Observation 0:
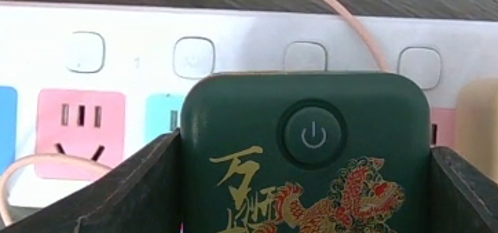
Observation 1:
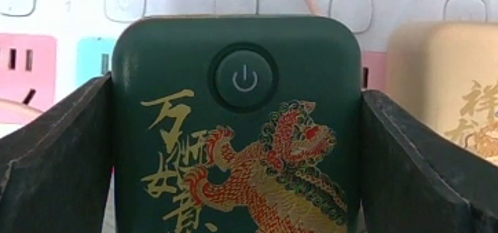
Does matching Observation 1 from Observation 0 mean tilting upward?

no

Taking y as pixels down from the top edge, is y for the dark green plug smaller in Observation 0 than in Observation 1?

no

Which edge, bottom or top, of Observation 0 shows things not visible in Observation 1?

top

